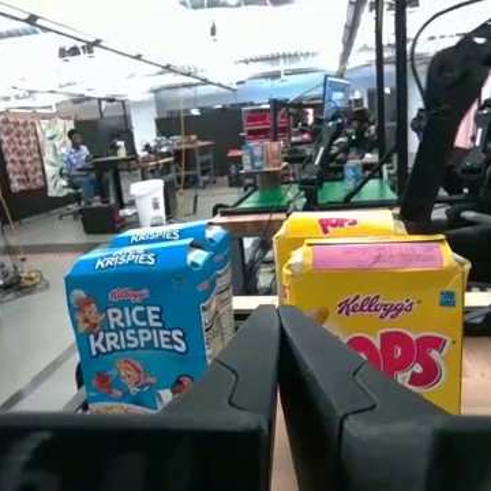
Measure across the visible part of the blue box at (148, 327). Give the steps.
Physical size ≈ 7.8 cm
Opposite edges: (76, 336), (215, 320)
Apparent size = √((215 - 76)² + (336 - 320)²) = 140 px
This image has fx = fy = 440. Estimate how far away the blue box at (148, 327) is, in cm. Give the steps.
Distance from the camera = focal length · physical size / apparent size = 440 · 7.8 / 140 = 24.5 cm
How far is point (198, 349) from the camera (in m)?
0.231
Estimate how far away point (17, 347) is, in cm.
300.5
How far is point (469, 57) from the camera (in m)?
0.532
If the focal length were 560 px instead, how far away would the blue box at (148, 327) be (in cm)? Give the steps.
Distance from the camera = focal length · physical size / apparent size = 560 · 7.8 / 140 = 31.2 cm
